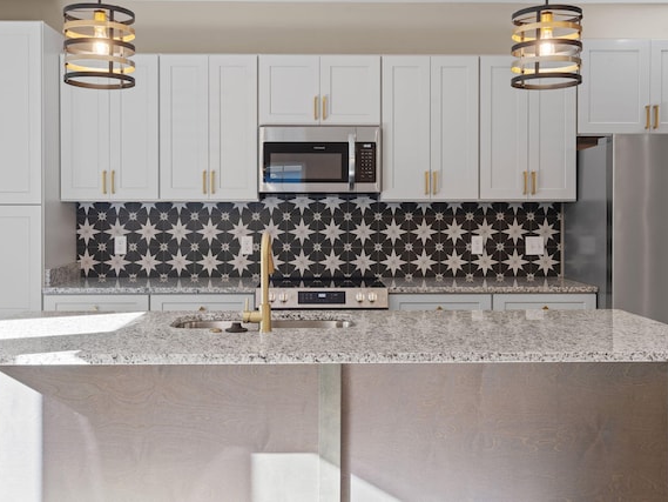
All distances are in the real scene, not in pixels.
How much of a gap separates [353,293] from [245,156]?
42.7 inches

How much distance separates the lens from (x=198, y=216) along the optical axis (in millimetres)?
4822

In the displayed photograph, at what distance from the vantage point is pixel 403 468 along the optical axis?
7.45 ft

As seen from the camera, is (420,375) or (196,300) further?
(196,300)

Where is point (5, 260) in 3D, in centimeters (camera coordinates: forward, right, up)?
(413, -190, -5)

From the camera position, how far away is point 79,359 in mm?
2013

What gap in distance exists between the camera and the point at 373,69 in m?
4.44

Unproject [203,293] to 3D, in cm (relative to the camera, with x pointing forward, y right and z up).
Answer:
(420, -76, -25)

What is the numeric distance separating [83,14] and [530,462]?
397cm

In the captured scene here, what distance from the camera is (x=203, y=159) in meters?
4.43

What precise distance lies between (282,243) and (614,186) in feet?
6.88

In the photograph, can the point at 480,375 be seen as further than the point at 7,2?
No

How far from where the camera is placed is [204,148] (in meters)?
4.42

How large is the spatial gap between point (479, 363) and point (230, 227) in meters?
2.85

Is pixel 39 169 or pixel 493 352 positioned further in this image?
pixel 39 169

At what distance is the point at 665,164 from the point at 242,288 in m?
2.49

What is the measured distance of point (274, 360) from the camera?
204 centimetres

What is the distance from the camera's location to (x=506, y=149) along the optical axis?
4482mm

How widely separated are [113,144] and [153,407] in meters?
2.56

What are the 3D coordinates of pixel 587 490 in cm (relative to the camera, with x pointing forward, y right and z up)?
(231, 81, -77)

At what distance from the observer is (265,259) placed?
98.7 inches
